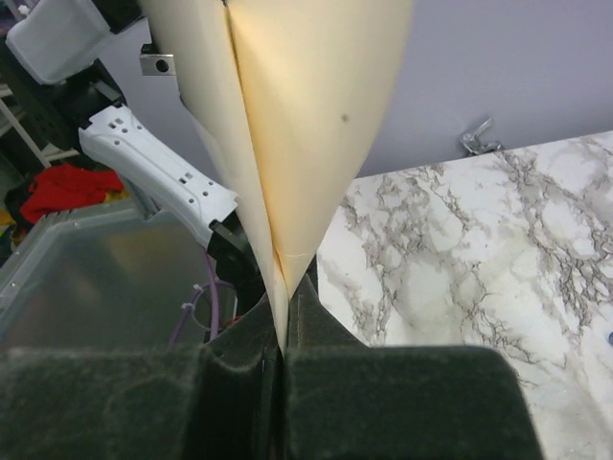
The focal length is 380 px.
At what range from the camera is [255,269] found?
0.431 meters

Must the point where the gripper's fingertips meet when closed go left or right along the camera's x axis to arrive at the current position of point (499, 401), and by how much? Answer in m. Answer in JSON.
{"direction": "right", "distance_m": 0.021}

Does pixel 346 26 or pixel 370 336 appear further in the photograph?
pixel 370 336

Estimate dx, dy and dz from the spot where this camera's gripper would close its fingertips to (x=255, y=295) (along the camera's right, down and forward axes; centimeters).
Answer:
(-6.5, 6.3, 34.2)

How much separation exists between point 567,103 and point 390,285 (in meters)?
0.489

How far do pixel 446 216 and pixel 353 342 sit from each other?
1.757ft

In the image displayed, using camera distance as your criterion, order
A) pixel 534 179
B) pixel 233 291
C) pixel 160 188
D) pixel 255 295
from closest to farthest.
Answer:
pixel 160 188 < pixel 255 295 < pixel 233 291 < pixel 534 179

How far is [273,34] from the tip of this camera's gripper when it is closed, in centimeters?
9.1

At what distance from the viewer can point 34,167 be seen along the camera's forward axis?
2.409 meters

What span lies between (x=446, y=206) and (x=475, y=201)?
4.4 cm

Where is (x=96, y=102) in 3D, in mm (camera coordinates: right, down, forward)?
(-248, -152, 432)

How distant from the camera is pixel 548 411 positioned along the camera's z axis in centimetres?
35.2

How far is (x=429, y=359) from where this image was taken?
3.2 cm

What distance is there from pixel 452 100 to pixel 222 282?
19.51 inches

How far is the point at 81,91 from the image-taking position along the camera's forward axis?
424mm

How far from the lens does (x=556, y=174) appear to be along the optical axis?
591 mm

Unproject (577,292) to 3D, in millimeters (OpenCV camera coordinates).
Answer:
(313, 70, 434)

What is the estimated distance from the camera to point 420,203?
61.0 cm

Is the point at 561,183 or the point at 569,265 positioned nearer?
the point at 569,265

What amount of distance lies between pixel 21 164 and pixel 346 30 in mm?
3016

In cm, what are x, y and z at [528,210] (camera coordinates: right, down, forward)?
(32.2, -3.3, 54.7)

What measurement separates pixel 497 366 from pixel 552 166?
701mm

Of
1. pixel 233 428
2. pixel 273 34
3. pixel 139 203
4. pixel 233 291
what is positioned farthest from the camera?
pixel 139 203

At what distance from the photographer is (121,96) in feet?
1.465

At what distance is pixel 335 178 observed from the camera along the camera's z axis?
10.0 cm

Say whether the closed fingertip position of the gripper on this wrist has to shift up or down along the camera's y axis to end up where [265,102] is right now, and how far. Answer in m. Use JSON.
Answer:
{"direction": "up", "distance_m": 0.050}

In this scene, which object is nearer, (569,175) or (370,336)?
(370,336)
